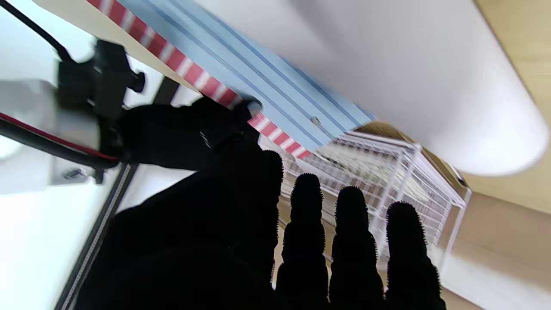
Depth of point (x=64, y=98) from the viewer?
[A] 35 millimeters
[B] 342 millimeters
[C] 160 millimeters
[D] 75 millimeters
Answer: C
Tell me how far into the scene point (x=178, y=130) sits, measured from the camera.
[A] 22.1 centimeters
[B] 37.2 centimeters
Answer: A
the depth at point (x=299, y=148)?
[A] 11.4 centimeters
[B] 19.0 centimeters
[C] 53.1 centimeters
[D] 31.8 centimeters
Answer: D
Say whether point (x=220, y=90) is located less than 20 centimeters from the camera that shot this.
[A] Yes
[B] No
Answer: B
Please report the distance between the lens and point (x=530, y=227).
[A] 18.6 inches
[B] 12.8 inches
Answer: B
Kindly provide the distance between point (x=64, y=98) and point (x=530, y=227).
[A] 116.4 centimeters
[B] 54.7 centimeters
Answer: B
